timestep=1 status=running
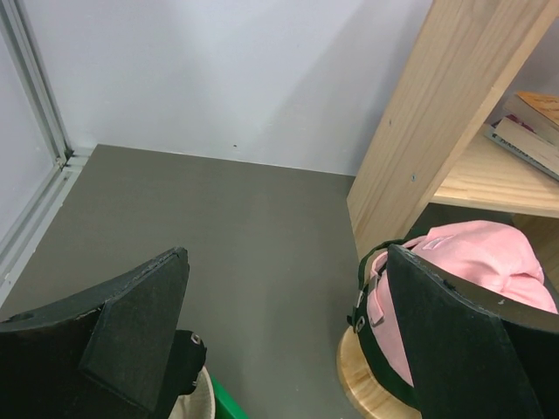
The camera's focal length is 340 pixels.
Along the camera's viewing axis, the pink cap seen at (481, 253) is 27.9 cm out.
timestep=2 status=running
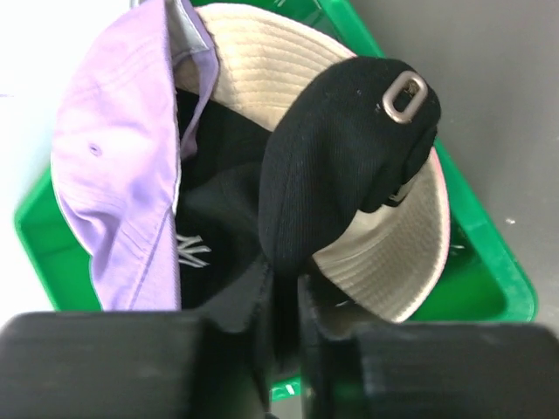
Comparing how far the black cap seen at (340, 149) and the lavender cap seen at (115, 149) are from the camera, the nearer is the black cap.
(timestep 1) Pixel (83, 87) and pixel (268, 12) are 35.4 cm apart.
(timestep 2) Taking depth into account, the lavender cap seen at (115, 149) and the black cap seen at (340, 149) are 14.3 cm apart.
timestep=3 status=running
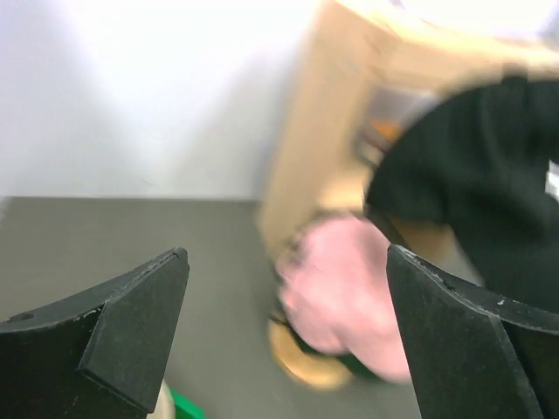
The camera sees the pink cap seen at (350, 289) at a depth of 40.7 cm.
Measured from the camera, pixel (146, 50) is 58.7 cm away.
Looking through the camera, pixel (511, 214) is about 25.4 cm away.
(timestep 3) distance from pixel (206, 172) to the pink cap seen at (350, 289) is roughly 48.4 cm
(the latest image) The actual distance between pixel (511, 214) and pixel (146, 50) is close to 59.7 cm.
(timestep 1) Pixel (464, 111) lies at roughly 35.3 cm from the camera.
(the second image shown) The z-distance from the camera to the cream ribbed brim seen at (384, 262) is 18.9 cm.
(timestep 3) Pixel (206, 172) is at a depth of 77.7 cm.
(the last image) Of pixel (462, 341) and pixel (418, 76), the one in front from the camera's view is pixel (462, 341).
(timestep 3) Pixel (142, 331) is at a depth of 10.2 cm.
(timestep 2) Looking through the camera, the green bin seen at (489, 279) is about 16.2 cm away.
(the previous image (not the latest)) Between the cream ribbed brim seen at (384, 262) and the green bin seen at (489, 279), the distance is 5.1 cm.
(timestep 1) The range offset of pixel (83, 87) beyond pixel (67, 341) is 53.4 cm.
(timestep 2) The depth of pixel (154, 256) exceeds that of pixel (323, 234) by 6.7 cm.
